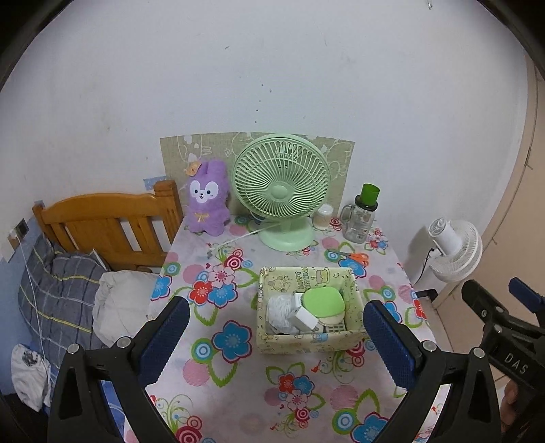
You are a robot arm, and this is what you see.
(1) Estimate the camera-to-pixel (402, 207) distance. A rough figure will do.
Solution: It's 29 inches away.
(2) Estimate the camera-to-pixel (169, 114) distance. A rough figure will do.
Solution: It's 18 inches away.
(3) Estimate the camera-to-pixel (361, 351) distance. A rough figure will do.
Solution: It's 15 inches away.
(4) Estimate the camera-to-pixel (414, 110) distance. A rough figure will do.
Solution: It's 18 inches away.
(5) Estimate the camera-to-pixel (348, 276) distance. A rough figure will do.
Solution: It's 17 inches away.
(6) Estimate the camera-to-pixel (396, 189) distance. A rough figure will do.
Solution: It's 27 inches away.
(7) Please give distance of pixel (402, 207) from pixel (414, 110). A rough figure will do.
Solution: Roughly 16 inches.
